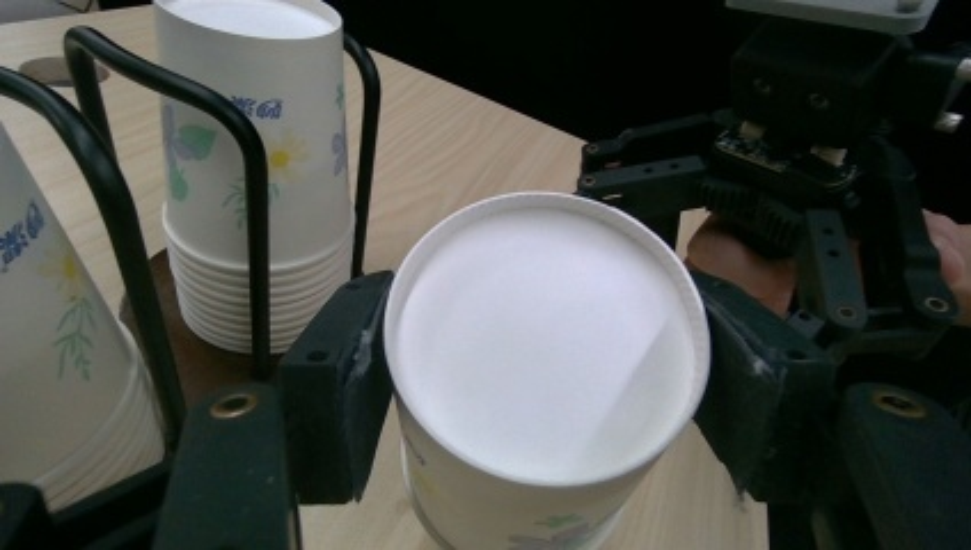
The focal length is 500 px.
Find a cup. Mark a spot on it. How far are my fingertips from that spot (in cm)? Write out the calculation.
Where the fingertips would meet: at (528, 308), depth ≈ 11.4 cm
Cup: at (548, 326), depth ≈ 8.0 cm
Forward = object depth − fingertip depth = 8.0 − 11.4 = -3.4 cm
Right of the fingertips ≈ 0.0 cm
Down from the fingertips ≈ 0.1 cm
Total distance = √(forward² + right² + down²) = √((-3.4)² + 0.0² + 0.1²) = 3.4 cm
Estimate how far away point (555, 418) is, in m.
0.07
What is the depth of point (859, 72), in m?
0.15
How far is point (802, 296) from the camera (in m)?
0.15
